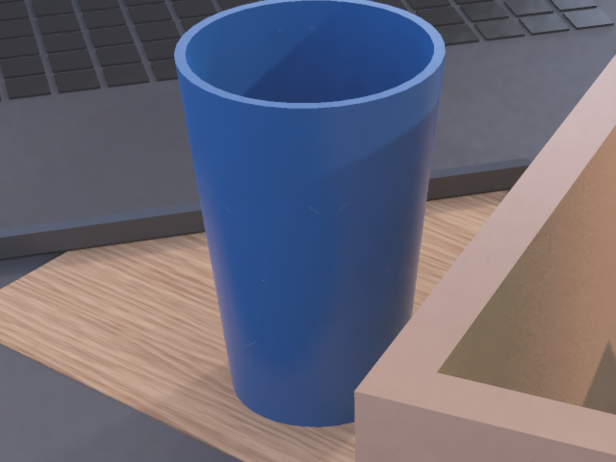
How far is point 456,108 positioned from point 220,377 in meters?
0.178

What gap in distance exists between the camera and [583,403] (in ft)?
1.564

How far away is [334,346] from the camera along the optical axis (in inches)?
21.10

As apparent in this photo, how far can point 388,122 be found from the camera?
500mm

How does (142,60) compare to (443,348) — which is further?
(142,60)

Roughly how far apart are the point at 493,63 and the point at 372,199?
24.2 centimetres

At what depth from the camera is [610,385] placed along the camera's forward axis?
50.0cm

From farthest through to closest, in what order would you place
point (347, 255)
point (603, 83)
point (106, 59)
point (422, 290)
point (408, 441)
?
point (106, 59), point (422, 290), point (347, 255), point (603, 83), point (408, 441)

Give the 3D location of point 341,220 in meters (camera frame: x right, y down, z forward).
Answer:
(0.009, -0.003, 0.511)

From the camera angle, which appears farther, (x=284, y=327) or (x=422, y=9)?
(x=422, y=9)

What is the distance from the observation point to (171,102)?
716 mm

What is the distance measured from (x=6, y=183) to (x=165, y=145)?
2.35 inches

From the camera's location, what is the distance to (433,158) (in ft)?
2.204

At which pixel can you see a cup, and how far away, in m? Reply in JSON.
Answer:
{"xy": [311, 189], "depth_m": 0.504}

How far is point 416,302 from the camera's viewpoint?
611mm

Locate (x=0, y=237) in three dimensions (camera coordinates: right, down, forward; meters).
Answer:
(-0.103, 0.002, 0.634)

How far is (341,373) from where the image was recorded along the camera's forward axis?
542mm

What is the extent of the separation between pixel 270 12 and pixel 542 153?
0.137m
